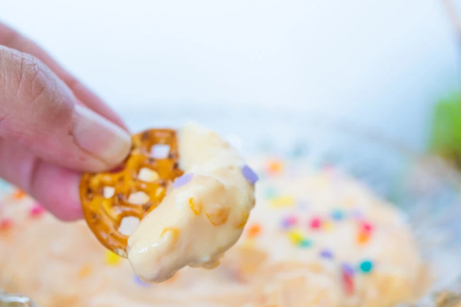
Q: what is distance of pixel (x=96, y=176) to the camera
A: about 22.5 centimeters
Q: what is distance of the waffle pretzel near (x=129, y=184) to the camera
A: about 22.1 centimeters
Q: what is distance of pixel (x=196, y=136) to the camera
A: about 22.8 centimeters
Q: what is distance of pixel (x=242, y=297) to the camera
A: about 25.8 centimeters
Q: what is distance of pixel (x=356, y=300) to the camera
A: about 26.1 centimeters
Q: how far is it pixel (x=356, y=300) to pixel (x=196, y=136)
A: about 7.2 centimeters
